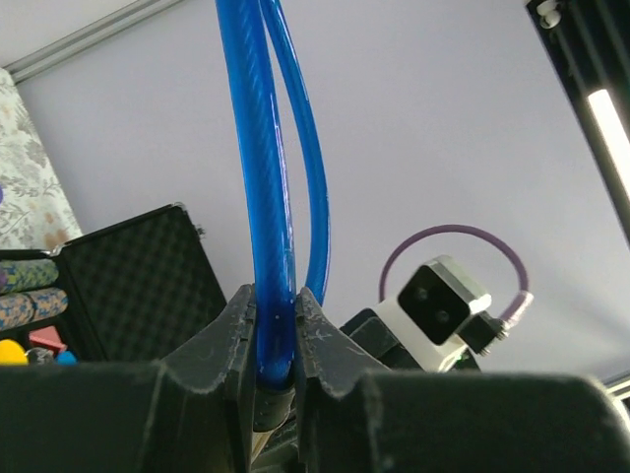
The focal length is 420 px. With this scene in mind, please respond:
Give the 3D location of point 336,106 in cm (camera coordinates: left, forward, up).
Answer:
(-3.8, 81.9, 24.8)

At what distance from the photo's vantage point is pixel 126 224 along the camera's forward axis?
0.65m

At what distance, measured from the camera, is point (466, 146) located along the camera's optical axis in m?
0.83

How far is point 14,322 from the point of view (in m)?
0.46

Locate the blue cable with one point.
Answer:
[267,236]

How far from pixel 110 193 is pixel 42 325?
0.36 metres

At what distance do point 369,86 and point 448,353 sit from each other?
2.159ft

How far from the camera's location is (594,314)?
85.6 centimetres

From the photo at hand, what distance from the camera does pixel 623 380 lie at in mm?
860

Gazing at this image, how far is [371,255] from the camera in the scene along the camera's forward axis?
837mm

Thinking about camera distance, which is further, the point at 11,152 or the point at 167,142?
the point at 167,142

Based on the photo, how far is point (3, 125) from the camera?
67.0cm

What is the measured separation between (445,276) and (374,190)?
58.1cm

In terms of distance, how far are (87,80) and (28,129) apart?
0.15m

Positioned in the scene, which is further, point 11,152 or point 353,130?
point 353,130

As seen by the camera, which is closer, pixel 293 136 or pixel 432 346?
pixel 432 346

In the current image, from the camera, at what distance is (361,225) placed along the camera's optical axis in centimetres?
83.3

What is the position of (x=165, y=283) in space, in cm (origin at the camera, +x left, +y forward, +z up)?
(24.0, 66.0, -7.5)
